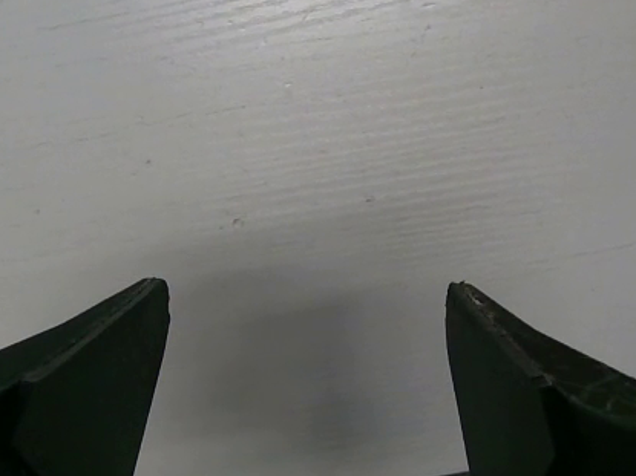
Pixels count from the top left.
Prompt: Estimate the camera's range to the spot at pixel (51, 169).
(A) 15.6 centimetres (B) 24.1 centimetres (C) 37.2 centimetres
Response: (B)

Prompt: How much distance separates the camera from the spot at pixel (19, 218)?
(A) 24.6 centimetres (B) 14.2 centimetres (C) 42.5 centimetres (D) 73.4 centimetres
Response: (A)

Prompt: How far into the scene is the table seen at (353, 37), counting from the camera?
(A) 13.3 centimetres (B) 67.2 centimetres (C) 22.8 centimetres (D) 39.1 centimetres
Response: (C)

